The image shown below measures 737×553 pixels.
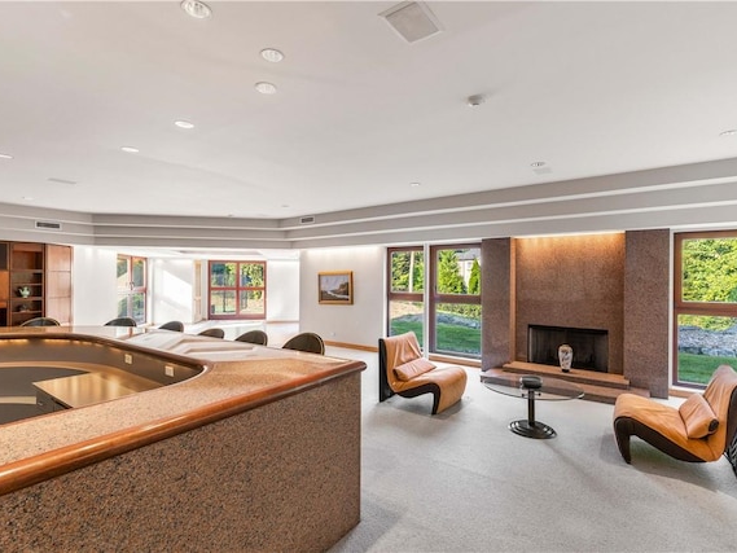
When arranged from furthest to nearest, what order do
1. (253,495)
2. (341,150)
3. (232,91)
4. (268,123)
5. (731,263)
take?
(731,263) → (341,150) → (268,123) → (232,91) → (253,495)

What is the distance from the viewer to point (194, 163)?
4484 mm

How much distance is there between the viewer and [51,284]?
7498 mm

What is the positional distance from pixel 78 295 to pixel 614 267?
1023 centimetres

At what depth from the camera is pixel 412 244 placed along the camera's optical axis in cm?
726

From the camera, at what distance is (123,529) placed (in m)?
1.18

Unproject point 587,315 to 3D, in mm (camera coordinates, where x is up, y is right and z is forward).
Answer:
(-585, 3293, 5676)

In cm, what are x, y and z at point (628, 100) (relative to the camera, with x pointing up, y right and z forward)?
(136, 200, 290)

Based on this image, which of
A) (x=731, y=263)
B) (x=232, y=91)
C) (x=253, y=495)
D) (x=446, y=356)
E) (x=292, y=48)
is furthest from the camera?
(x=446, y=356)

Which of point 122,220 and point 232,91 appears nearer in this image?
point 232,91

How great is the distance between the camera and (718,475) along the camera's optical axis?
121 inches

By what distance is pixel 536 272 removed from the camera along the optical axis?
6.11 meters

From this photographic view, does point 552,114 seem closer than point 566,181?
Yes

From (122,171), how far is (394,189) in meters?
3.74

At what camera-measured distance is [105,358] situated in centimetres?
317

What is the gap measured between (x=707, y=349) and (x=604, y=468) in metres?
3.25

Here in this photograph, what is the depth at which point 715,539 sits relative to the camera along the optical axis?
2.32 metres

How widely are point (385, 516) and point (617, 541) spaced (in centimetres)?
142

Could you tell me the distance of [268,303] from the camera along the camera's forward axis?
13.0m

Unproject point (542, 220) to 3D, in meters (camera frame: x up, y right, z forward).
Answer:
(0.84, 2.61, 5.68)

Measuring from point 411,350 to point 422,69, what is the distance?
3690mm

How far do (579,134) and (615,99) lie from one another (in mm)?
716

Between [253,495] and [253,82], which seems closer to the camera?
[253,495]
